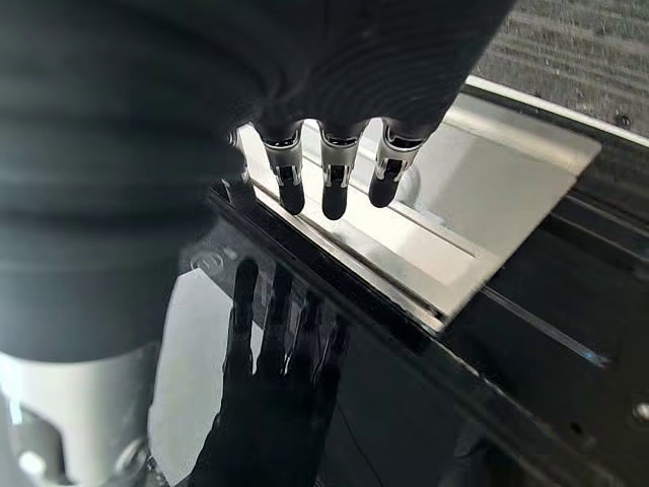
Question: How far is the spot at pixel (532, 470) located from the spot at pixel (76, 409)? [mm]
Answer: 156 mm

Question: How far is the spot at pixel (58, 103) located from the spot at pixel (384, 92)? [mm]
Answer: 69 mm

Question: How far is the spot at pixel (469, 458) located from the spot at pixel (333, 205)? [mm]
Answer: 142 mm

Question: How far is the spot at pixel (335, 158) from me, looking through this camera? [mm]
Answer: 148 mm

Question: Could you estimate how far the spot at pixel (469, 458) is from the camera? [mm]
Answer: 150 mm

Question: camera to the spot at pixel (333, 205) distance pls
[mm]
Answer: 183 mm

